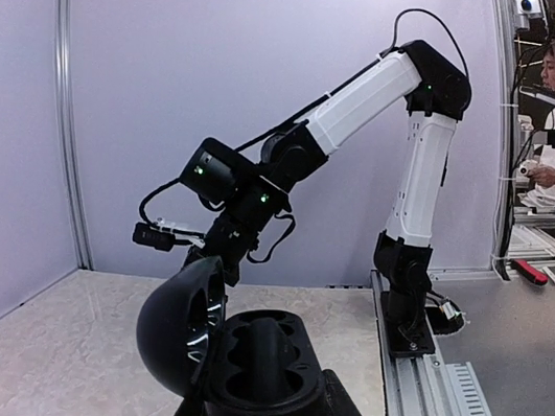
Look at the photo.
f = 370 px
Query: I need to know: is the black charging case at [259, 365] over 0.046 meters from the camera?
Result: yes
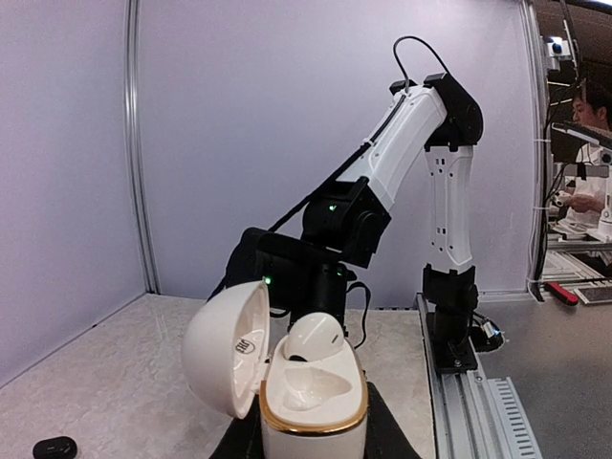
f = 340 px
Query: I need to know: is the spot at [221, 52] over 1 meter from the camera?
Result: no
